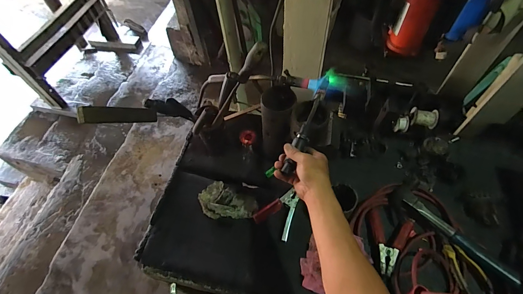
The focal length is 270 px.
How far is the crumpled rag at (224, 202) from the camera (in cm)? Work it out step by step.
Opposite edges: (200, 192), (251, 217)
Actual size ~ 16.0 cm
Apparent size = sqrt((251 - 200)**2 + (217 - 192)**2) = 57 px
Distance from the camera = focal length * actual size / apparent size = 270 * 16.0 / 57 = 75.8 cm
